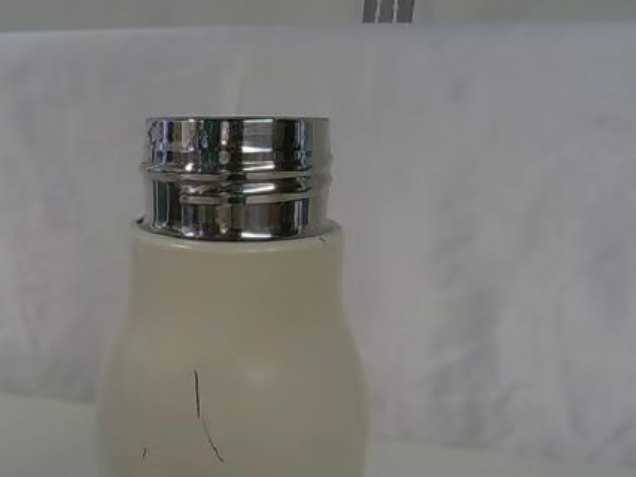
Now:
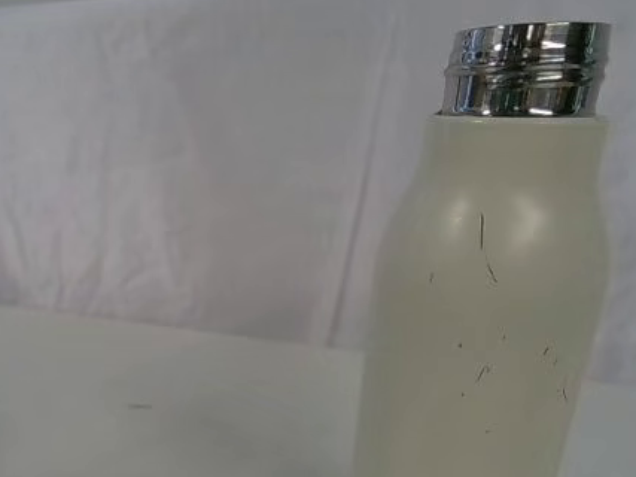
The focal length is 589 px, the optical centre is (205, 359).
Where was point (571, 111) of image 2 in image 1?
[292, 231]
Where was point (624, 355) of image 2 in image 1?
[487, 411]
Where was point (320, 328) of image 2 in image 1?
hidden
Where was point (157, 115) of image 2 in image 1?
[0, 163]
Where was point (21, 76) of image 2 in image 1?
out of view
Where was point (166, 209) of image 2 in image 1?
[16, 263]
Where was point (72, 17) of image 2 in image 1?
out of view
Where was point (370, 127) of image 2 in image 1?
hidden
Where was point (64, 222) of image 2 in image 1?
out of view
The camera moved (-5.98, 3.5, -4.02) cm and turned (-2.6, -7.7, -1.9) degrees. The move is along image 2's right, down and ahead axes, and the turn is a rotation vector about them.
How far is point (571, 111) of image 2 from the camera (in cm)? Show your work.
Same point in image 1: (292, 231)
Lens distortion: small
With the camera's turn undone = (292, 231) rotated by (2.6, 7.7, 1.9) degrees = (381, 203)
Shift in x = 381 - 571 = -190 px
Pixels from centre = 381 - 205 = 176 px
Depth = (focal length * move right - pixels from centre * move ahead) / shift = (589 * (-5.98) - 176 * (-4.02)) / (-190) = (-3522.22 - (-707.52)) / (-190) = -2814.7 / (-190) = 14.8 cm
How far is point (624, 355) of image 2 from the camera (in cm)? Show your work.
Same point in image 1: (487, 411)
Lens distortion: small
With the camera's turn undone = (487, 411) rotated by (2.6, 7.7, 1.9) degrees = (589, 399)
Shift in y = 399 - 355 = 44 px
Pixels from centre = 399 - 359 = 40 px
Depth = (focal length * move down - pixels from centre * move ahead) / shift = (589 * 3.5 - 40 * (-4.02)) / 44 = (2061.5 - (-160.8)) / 44 = 2222.3 / 44 = 50.5 cm
